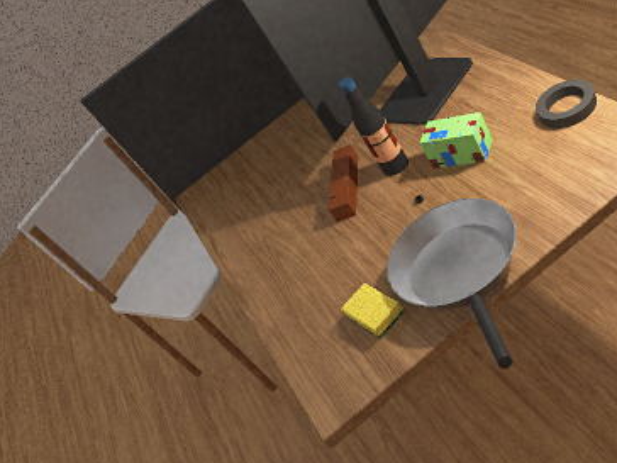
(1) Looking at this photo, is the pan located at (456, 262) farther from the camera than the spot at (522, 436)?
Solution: No
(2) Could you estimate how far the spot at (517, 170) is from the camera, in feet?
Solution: 4.4
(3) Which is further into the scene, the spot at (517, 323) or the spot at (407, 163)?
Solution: spot at (517, 323)
